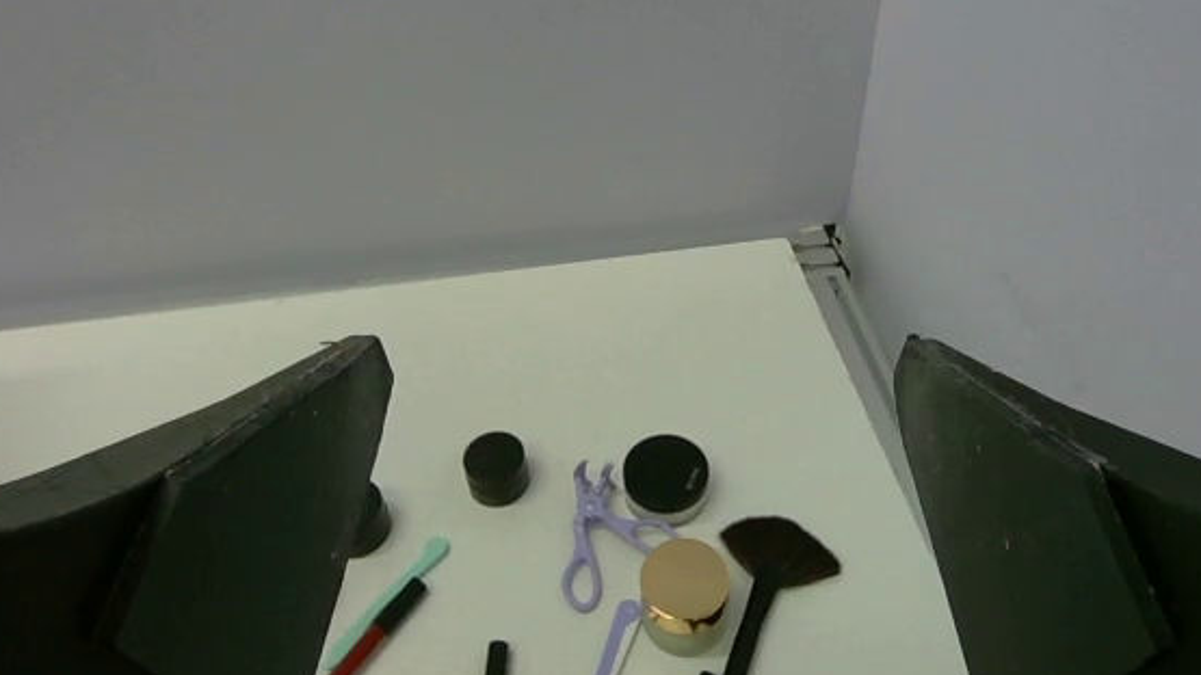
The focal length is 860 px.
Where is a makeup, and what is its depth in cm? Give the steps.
Pixel: (682, 578)
Edge pixels: (685, 539), (685, 654)
Apparent size = 654 - 539 = 115 px
True size ≈ 6.7 cm
Distance from the camera = focal length * true size / apparent size = 860 * 6.7 / 115 = 50.1 cm
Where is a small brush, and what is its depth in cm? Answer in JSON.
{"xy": [769, 546], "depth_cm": 58.1}
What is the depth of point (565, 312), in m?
0.776
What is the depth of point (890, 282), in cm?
77.3
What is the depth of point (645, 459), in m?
0.617
